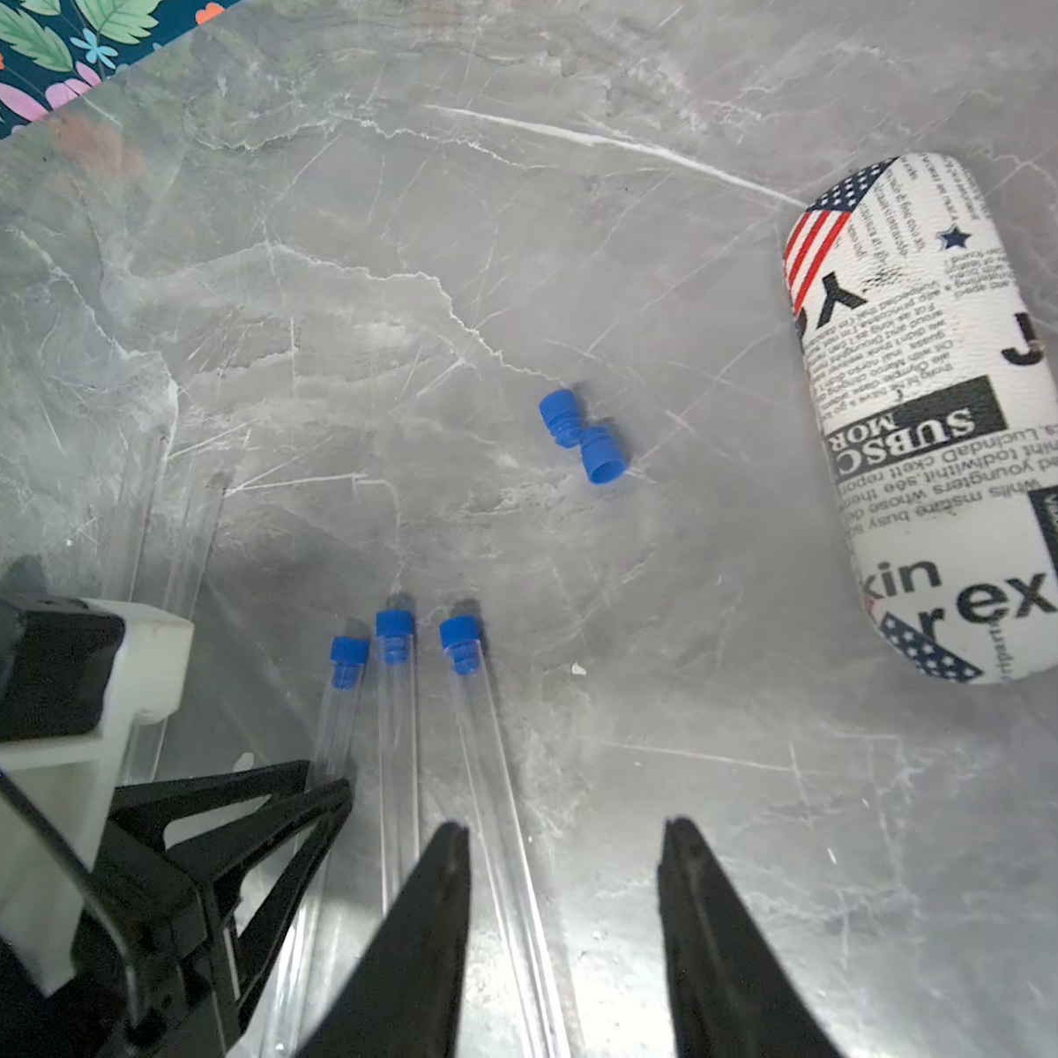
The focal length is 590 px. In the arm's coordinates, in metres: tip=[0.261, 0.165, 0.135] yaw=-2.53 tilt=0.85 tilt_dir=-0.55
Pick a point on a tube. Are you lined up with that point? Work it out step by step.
Tube: pixel (470, 685)
Going straight down, the gripper lands at: (700, 779)
Gap right in the picture ~ -0.091 m
Gap up in the picture ~ 0.030 m
Picture right, in the arm's axes = (cos(yaw), sin(yaw)) = (cos(-2.53), sin(-2.53)) = (-0.819, -0.574)
Picture up, in the arm's axes = (-sin(yaw), cos(yaw)) = (0.574, -0.819)
Move = gap right * picture right + gap up * picture up = -0.091 * (-0.819, -0.574) + 0.030 * (0.574, -0.819) = (0.092, 0.028) m
Target = tip + move = (0.261, 0.165) + (0.092, 0.028) = (0.353, 0.193) m
Distance to move = sqrt(0.092**2 + 0.028**2) = 0.096 m
Lined up (within 0.02 m)? 0.096 >= 0.02, so no
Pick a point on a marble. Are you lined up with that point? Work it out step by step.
Marble: pixel (376, 218)
Going straight down, the gripper lands at: (700, 779)
Gap right in the picture ~ -0.163 m
Gap up in the picture ~ 0.272 m
Picture right, in the arm's axes = (cos(yaw), sin(yaw)) = (cos(-2.53), sin(-2.53)) = (-0.819, -0.574)
Picture up, in the arm's axes = (-sin(yaw), cos(yaw)) = (0.574, -0.819)
Move = gap right * picture right + gap up * picture up = -0.163 * (-0.819, -0.574) + 0.272 * (0.574, -0.819) = (0.290, -0.129) m
Target = tip + move = (0.261, 0.165) + (0.290, -0.129) = (0.551, 0.036) m
Distance to move = sqrt(0.290**2 + (-0.129)**2) = 0.317 m
Lined up (within 0.02 m)? 0.317 >= 0.02, so no
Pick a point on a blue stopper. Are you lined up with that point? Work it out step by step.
Blue stopper: pixel (558, 409)
Going straight down, the gripper lands at: (700, 779)
Gap right in the picture ~ -0.045 m
Gap up in the picture ~ 0.131 m
Picture right, in the arm's axes = (cos(yaw), sin(yaw)) = (cos(-2.53), sin(-2.53)) = (-0.819, -0.574)
Picture up, in the arm's axes = (-sin(yaw), cos(yaw)) = (0.574, -0.819)
Move = gap right * picture right + gap up * picture up = -0.045 * (-0.819, -0.574) + 0.131 * (0.574, -0.819) = (0.112, -0.081) m
Target = tip + move = (0.261, 0.165) + (0.112, -0.081) = (0.373, 0.084) m
Distance to move = sqrt(0.112**2 + (-0.081)**2) = 0.138 m
Lined up (within 0.02 m)? 0.138 >= 0.02, so no
